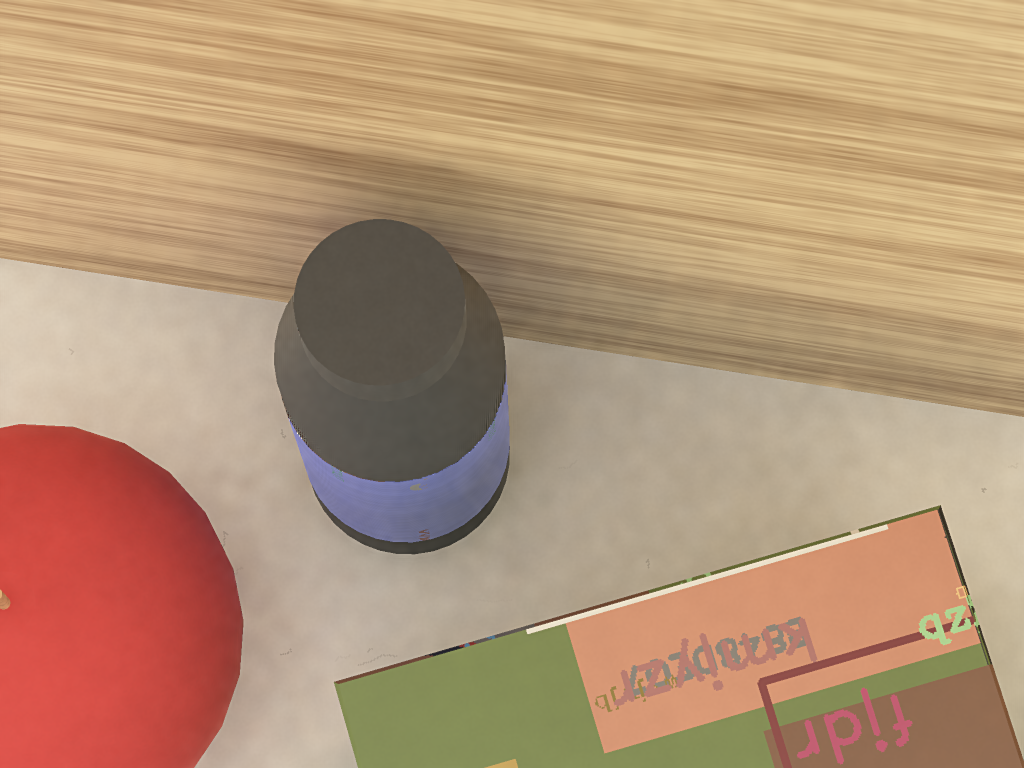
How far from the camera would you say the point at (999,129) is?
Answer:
55.6 centimetres
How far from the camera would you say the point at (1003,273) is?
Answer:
63.7 centimetres
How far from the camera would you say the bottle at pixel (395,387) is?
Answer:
61.3 centimetres
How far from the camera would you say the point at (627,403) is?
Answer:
74.6 centimetres
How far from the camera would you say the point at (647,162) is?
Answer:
60.5 centimetres
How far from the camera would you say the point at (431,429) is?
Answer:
64.0 centimetres
